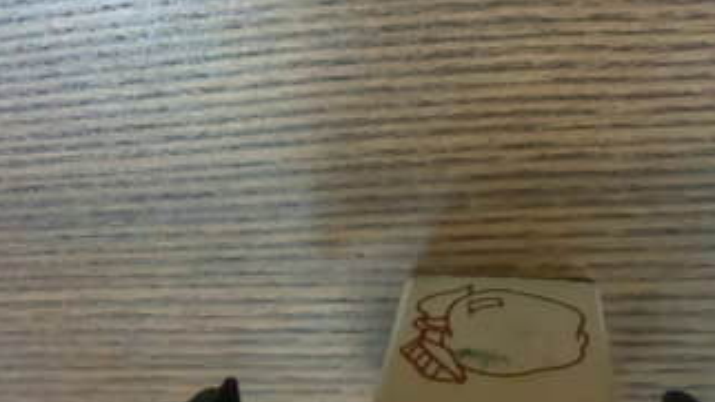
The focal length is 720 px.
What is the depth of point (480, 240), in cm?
11.1
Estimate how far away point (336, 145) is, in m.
0.107
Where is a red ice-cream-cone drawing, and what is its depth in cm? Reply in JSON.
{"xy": [494, 332], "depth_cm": 9.8}
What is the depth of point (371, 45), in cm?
10.1
